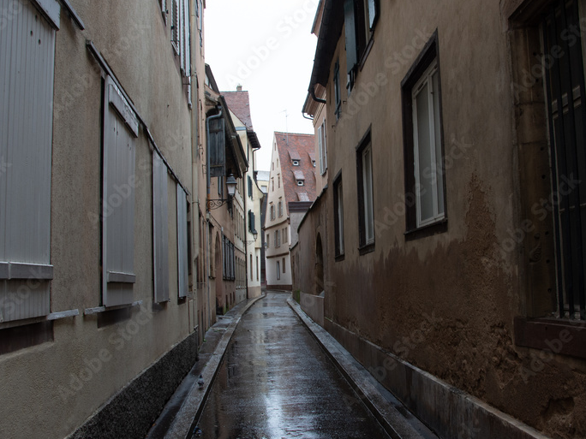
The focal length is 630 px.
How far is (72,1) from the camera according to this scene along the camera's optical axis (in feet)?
13.0

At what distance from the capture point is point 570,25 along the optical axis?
11.8ft

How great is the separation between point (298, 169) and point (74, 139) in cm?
4837

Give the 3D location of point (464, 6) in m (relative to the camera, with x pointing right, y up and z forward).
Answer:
(1.38, 1.72, 4.95)

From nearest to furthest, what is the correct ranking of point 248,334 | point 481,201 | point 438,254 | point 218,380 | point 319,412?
point 481,201 → point 438,254 → point 319,412 → point 218,380 → point 248,334

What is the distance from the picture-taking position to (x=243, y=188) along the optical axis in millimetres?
33599

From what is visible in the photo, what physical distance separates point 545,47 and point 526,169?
79cm

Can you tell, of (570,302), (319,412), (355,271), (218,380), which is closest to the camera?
(570,302)

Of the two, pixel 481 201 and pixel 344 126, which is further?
pixel 344 126

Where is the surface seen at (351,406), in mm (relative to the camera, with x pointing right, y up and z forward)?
(671, -2134, 7112)

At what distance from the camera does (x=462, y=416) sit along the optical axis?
4.82 meters

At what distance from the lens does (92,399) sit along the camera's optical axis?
4.13 metres

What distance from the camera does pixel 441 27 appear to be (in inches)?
219

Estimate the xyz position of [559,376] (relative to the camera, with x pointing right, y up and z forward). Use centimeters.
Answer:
(151, -89, 347)

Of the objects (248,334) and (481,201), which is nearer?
(481,201)

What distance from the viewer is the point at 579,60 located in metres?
3.51

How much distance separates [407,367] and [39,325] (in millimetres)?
4330

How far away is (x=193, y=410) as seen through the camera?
670 centimetres

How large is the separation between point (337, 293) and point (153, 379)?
7.17m

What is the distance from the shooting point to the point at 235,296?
2846cm

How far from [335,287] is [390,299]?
223 inches

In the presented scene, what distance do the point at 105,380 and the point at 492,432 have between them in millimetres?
2720

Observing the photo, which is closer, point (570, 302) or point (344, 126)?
point (570, 302)
